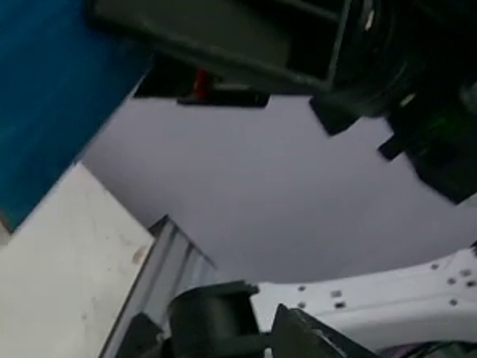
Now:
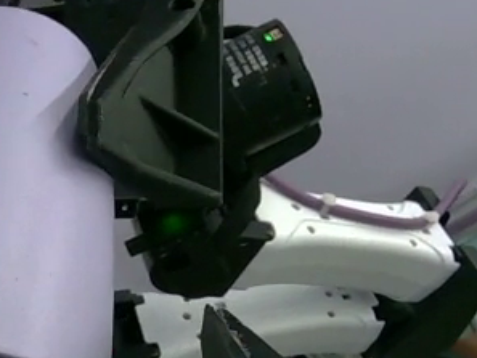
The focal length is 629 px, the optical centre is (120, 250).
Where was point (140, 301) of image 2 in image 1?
[255, 291]
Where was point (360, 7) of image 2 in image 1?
out of view
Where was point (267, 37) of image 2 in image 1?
moved
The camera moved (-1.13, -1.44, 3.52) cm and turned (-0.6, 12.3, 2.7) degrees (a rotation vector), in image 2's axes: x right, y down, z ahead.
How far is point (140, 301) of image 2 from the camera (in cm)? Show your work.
Match in image 1: (255, 291)
Lens distortion: small
Corrected for the turn = (255, 291) rotated by (0.6, -12.3, -2.7) degrees = (120, 280)
Parallax in y = 280 - 301 = -21 px
Pixels from centre = 280 - 250 = 30 px
Depth = (focal length × move down - pixels from centre × move ahead) / parallax = (629 × (-1.44) - 30 × 3.52) / (-21) = (-905.76 - 105.6) / (-21) = -1011.36 / (-21) = 48.2 cm
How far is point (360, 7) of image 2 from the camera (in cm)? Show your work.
Match in image 1: out of view, so can't triangulate
Depth by eye ≈ 62.2 cm
